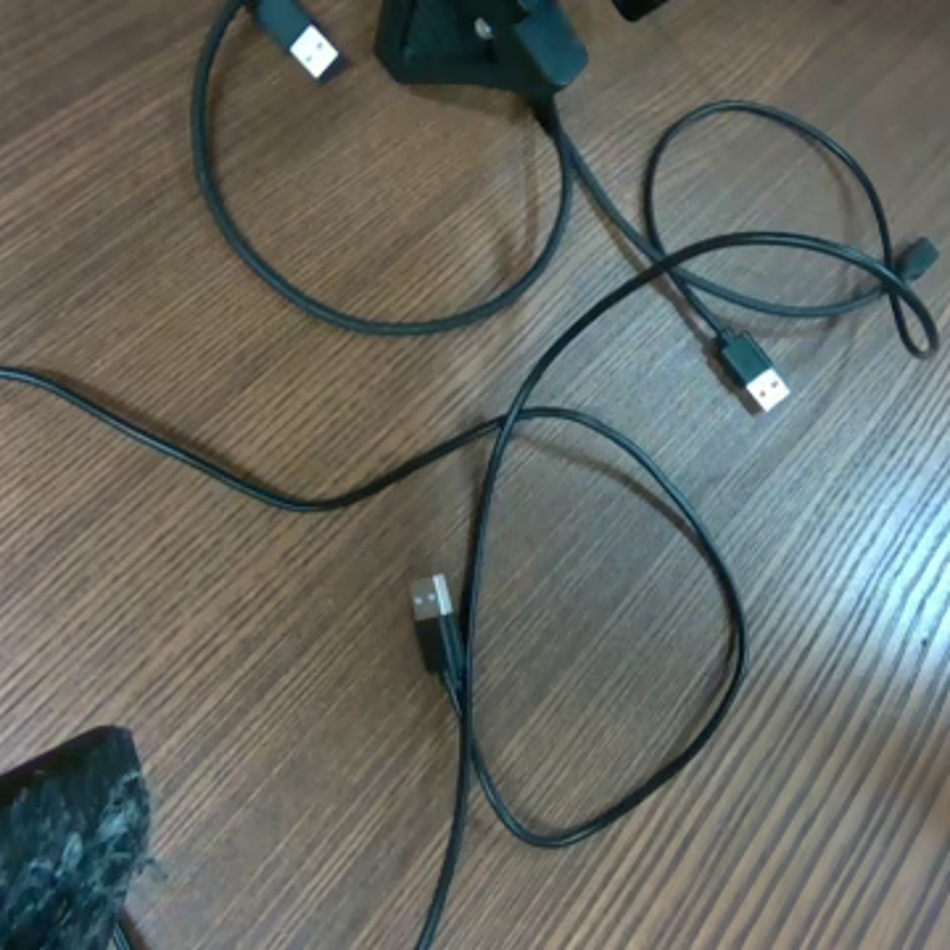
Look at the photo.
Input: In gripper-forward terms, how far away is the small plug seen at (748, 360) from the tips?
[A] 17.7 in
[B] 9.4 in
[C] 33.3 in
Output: B
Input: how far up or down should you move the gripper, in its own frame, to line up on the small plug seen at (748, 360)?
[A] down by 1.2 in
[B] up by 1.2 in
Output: A
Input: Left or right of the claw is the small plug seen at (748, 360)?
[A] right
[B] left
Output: A
